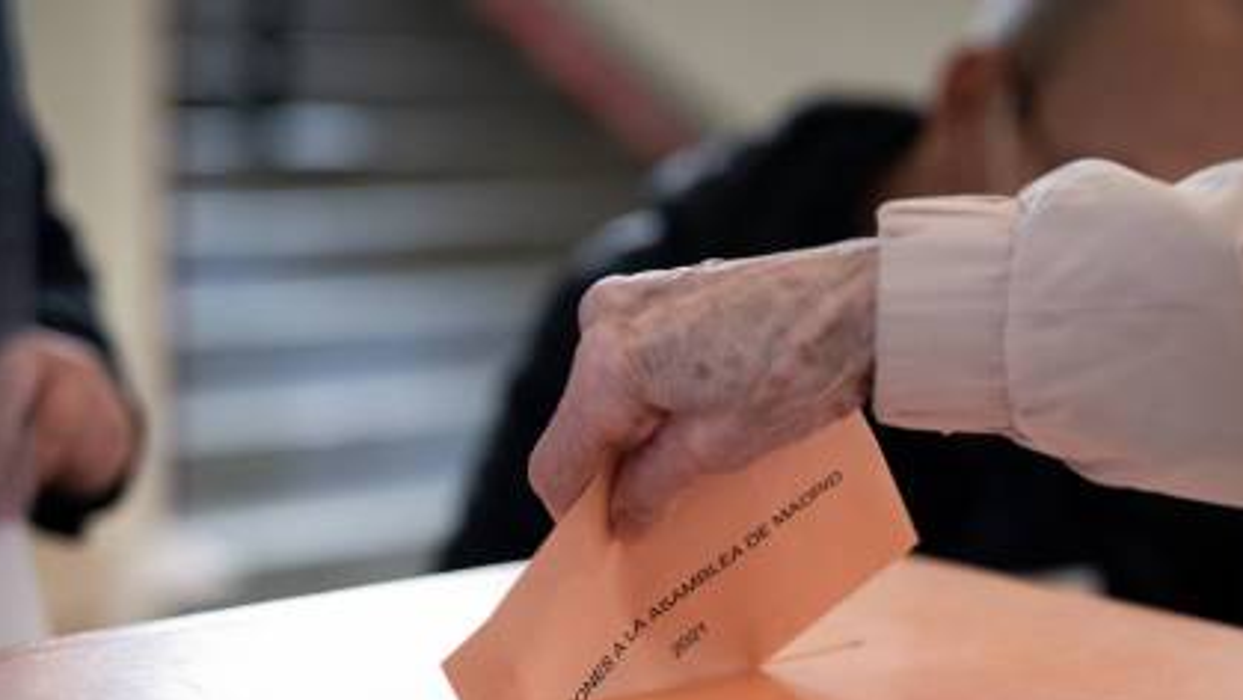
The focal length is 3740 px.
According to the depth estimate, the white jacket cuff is 1.32 metres from the camera.
